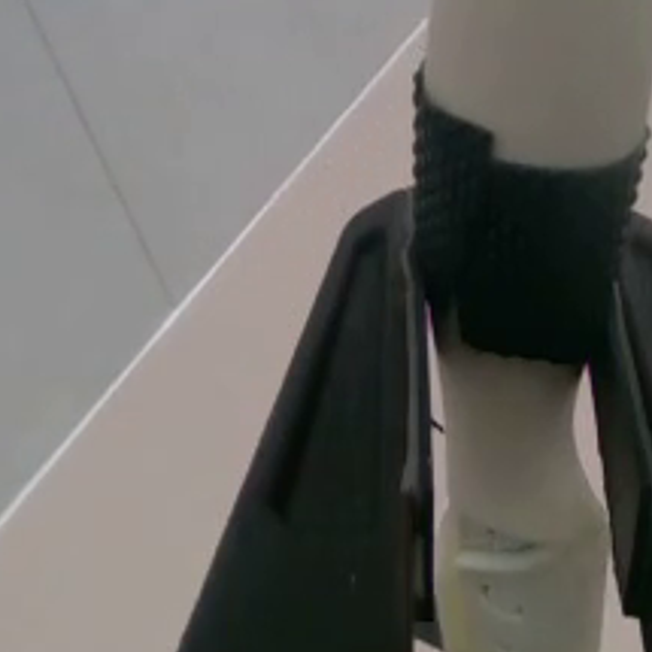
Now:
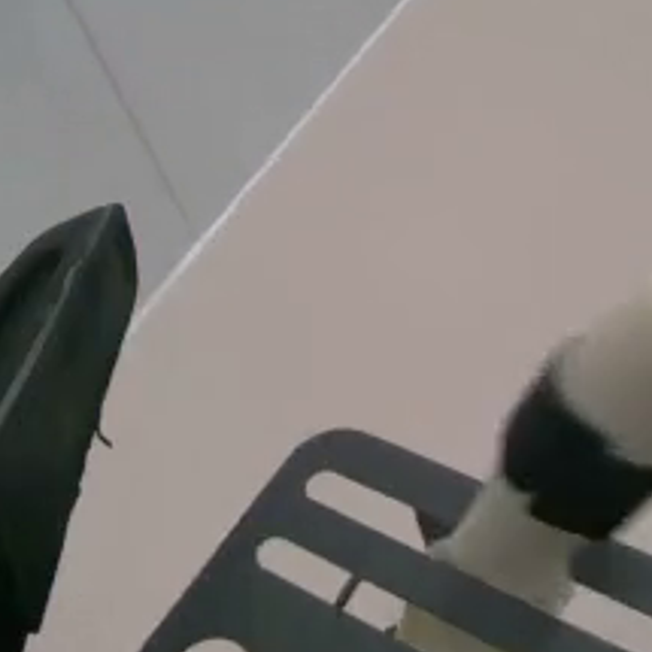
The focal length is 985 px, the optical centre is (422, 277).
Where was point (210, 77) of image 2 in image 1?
[192, 144]
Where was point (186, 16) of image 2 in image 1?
[171, 83]
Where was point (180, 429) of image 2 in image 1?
[154, 511]
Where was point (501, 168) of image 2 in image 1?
hidden
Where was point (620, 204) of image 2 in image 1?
hidden
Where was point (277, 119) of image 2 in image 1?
[256, 187]
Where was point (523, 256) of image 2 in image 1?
hidden
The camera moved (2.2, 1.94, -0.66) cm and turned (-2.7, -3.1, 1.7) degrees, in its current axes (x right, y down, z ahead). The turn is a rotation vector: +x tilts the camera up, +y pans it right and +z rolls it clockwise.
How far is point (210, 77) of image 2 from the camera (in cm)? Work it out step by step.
Match in image 1: (192, 144)
Lens distortion: small
Without the rotation = (192, 144) rotated by (2.7, 3.1, -1.7) degrees = (242, 104)
Shift in x = 242 − 210 = 32 px
Pixels from centre = 242 − 422 = -180 px
Depth = (focal length × move right − pixels from centre × move ahead) ÷ shift = (985 × 2.2 − (-180) × (-0.66)) ÷ 32 = (2167 − 118.8) ÷ 32 = 2048.2 ÷ 32 = 64.0 cm
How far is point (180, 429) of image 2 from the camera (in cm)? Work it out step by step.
Match in image 1: (154, 511)
Lens distortion: small
Without the rotation = (154, 511) rotated by (2.7, 3.1, -1.7) degrees = (219, 467)
Shift in x = 219 − 180 = 39 px
Pixels from centre = 219 − 422 = -203 px
Depth = (focal length × move right − pixels from centre × move ahead) ÷ shift = (985 × 2.2 − (-203) × (-0.66)) ÷ 39 = (2167 − 133.98) ÷ 39 = 2033.02 ÷ 39 = 52.1 cm
